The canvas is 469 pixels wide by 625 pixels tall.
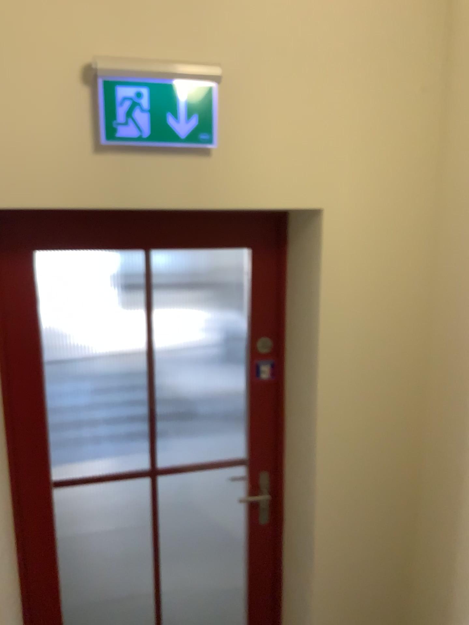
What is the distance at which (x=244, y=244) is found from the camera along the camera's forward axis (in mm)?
1945

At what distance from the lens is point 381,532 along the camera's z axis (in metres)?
1.92

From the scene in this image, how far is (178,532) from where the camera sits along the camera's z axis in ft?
11.4

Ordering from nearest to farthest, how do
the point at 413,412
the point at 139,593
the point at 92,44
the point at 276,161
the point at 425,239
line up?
the point at 92,44 < the point at 276,161 < the point at 425,239 < the point at 413,412 < the point at 139,593

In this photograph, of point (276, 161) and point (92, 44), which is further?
point (276, 161)

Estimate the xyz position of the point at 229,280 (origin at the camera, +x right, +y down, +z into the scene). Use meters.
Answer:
(-0.04, -0.19, 3.40)

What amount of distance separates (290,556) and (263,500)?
0.77 feet

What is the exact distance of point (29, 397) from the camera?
1.86 meters

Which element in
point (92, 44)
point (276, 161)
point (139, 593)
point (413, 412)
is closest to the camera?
point (92, 44)

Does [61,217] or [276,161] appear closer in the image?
[276,161]

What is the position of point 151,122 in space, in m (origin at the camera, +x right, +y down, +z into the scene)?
(-0.23, -0.51, 1.43)

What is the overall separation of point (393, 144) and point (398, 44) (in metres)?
0.29

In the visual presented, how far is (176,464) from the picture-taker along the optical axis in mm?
2186

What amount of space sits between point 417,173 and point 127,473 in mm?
1524

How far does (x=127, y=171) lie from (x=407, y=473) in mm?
1407

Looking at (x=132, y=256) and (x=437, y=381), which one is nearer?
(x=437, y=381)

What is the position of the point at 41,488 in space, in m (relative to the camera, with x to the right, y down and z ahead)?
(-0.71, 0.65, 1.94)

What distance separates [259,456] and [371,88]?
139cm

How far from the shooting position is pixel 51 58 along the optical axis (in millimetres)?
1381

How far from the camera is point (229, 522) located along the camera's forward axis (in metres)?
3.59

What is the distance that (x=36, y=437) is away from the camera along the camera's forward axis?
190 centimetres

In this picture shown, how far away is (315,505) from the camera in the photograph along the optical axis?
184cm

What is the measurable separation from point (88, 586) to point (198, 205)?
249 centimetres
